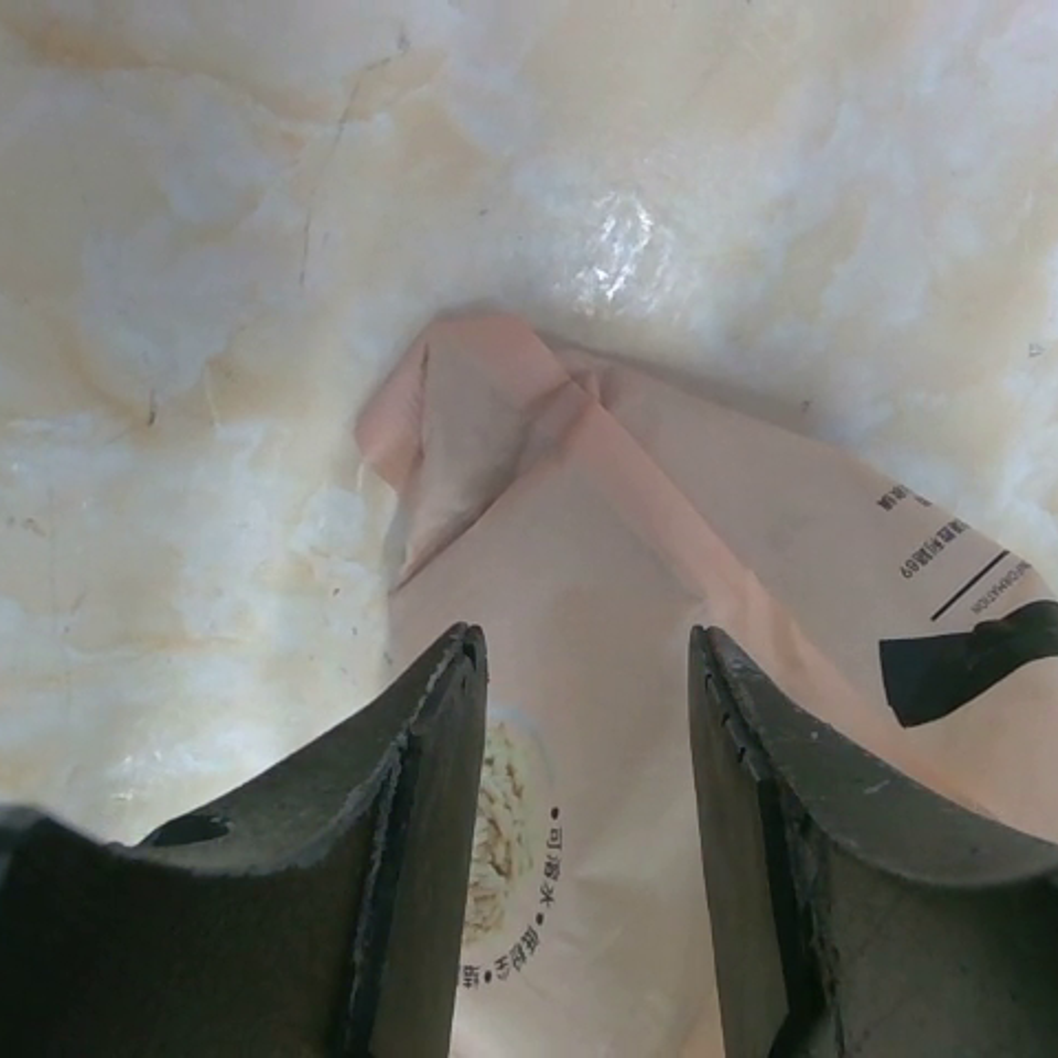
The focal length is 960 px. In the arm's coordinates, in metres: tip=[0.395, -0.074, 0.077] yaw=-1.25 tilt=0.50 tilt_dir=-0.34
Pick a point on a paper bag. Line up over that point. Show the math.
Paper bag: at (627, 516)
Where the gripper would land: (546, 583)
Error right in the image ≈ 0.015 m
Error up in the image ≈ 0.011 m
Image right, in the arm's axes = (cos(yaw), sin(yaw)) = (cos(-1.25), sin(-1.25)) = (0.315, -0.949)
Image up, in the arm's axes = (-sin(yaw), cos(yaw)) = (0.949, 0.315)
Move = error right × image right + error up × image up = 0.015 × (0.315, -0.949) + 0.011 × (0.949, 0.315) = (0.015, -0.011) m
Target = tip + move = (0.395, -0.074) + (0.015, -0.011) = (0.410, -0.085) m
Length of the move = √(0.015² + (-0.011)²) = 0.019 m
Lined up before moving (within 0.02 m)? 0.019 < 0.02, so yes
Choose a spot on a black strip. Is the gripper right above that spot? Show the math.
Black strip: at (944, 671)
Where the gripper would land: (546, 583)
Error right in the image ≈ 0.059 m
Error up in the image ≈ -0.009 m
Image right, in the arm's axes = (cos(yaw), sin(yaw)) = (cos(-1.25), sin(-1.25)) = (0.315, -0.949)
Image up, in the arm's axes = (-sin(yaw), cos(yaw)) = (0.949, 0.315)
Move = error right × image right + error up × image up = 0.059 × (0.315, -0.949) + (-0.009) × (0.949, 0.315) = (0.010, -0.059) m
Target = tip + move = (0.395, -0.074) + (0.010, -0.059) = (0.405, -0.133) m
Length of the move = √(0.010² + (-0.059)²) = 0.060 m
Lined up (within 0.02 m)? 0.060 ≥ 0.02, so no
